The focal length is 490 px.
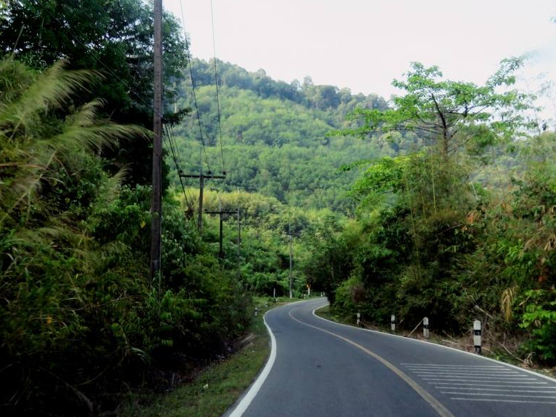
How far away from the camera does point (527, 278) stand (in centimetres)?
1052

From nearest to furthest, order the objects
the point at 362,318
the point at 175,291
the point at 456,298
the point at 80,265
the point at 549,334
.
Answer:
the point at 80,265 < the point at 549,334 < the point at 175,291 < the point at 456,298 < the point at 362,318

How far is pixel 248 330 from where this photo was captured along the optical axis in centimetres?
2470

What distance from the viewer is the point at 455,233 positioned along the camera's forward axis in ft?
62.0

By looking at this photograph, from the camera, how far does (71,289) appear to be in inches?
230

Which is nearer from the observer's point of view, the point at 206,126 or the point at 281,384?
the point at 281,384

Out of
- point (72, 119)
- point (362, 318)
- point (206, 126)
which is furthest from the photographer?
point (206, 126)

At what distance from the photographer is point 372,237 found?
918 inches

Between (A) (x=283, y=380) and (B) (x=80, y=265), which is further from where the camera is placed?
(A) (x=283, y=380)

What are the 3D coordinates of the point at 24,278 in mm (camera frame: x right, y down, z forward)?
(-2593, 712, 5044)

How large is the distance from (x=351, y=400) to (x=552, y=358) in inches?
224

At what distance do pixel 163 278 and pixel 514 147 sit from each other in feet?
40.7

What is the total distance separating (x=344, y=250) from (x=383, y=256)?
581 inches

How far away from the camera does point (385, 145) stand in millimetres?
28383

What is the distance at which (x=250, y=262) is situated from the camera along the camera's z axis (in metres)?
70.7

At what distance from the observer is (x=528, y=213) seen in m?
10.0

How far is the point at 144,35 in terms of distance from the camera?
70.2 ft

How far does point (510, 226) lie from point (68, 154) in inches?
391

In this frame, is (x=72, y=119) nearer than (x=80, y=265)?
No

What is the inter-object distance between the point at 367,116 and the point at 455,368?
1559 cm

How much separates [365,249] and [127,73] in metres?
13.5

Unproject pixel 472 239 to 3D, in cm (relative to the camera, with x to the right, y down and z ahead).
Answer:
(735, 117, 1841)

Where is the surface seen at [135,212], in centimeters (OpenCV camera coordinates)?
(-239, 7, 827)
